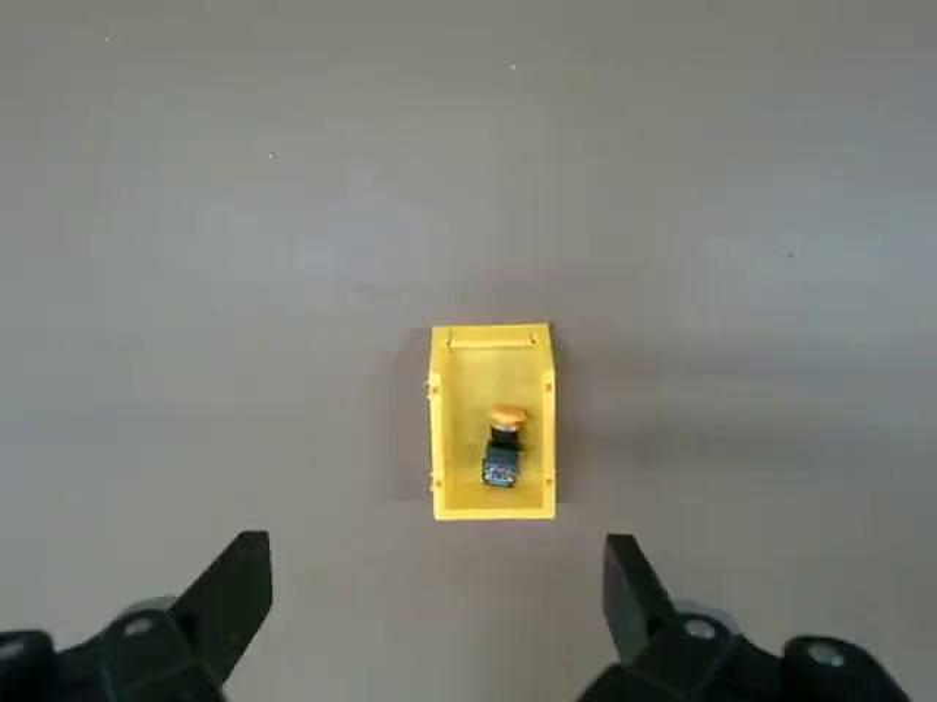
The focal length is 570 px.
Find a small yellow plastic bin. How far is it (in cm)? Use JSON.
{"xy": [494, 505], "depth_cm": 55.5}
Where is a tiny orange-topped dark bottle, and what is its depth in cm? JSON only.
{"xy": [501, 446], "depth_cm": 58.3}
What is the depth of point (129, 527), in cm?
62.8
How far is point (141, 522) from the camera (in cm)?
62.7
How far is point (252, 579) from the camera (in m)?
0.129
